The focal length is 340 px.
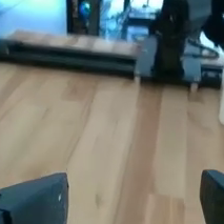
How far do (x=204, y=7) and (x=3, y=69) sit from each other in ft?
1.322

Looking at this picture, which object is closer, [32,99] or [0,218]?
[0,218]

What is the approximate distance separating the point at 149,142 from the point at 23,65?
342 millimetres

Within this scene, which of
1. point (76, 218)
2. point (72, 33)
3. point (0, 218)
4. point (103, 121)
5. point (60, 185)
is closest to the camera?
point (0, 218)

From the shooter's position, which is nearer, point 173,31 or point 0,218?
point 0,218

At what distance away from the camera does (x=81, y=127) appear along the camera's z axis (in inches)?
21.09

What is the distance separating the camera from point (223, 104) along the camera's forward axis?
0.547 meters

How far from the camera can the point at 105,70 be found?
0.687 metres

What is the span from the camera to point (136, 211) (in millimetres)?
397

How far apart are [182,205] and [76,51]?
0.440 m

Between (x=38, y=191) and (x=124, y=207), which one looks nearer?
(x=38, y=191)

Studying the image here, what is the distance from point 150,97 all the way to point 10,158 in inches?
10.99

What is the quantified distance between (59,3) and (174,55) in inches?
143.70

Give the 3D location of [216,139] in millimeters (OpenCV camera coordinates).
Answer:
(160, 42, 526)

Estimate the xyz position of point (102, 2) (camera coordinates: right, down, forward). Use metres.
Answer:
(-0.056, -0.623, 1.975)

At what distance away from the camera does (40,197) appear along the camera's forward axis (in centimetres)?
8.1

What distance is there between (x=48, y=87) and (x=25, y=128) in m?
0.133

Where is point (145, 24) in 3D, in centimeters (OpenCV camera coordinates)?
(27.4, -71.5, 284.4)

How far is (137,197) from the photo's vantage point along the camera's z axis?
41.7 cm

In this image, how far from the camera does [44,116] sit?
0.557 m

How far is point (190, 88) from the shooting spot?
0.656 m

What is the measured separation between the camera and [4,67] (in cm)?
70.1

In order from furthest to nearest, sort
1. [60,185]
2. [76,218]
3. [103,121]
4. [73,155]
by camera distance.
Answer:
1. [103,121]
2. [73,155]
3. [76,218]
4. [60,185]
